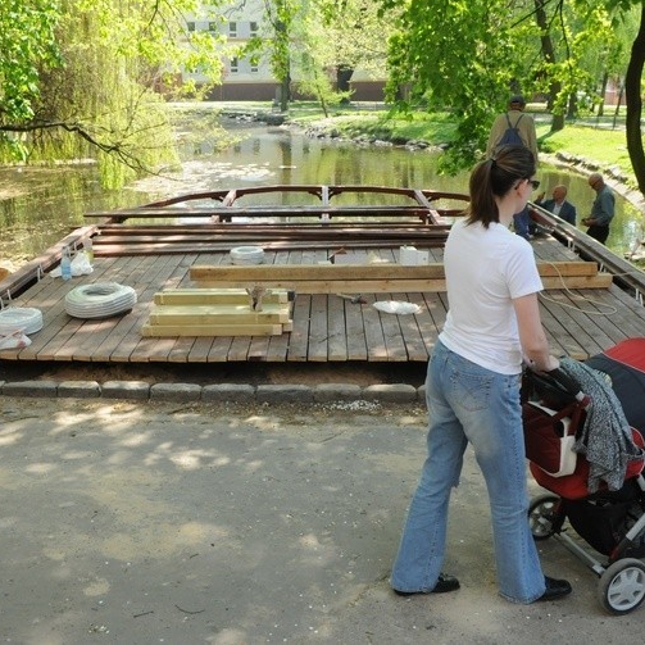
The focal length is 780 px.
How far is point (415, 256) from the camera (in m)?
8.562
